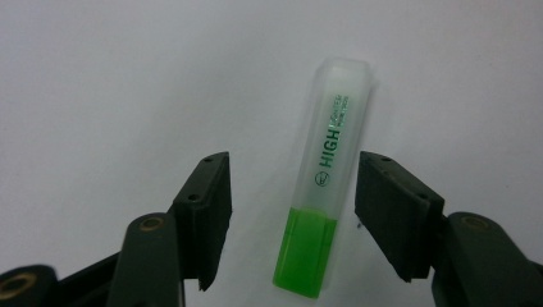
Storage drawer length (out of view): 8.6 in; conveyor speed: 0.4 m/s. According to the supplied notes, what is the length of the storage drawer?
The storage drawer is 8.6 in long according to the notes.
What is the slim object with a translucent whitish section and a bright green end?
It appears to be a green highlighter.
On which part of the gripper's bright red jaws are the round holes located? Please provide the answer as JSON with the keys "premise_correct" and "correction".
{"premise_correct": false, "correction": "The gripper's jaws are black, not bright red."}
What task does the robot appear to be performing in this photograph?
The gripper appears to be positioned to grasp the object lying between its open jaws.
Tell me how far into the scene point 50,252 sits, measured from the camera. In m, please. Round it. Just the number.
0.18
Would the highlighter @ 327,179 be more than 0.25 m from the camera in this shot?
No
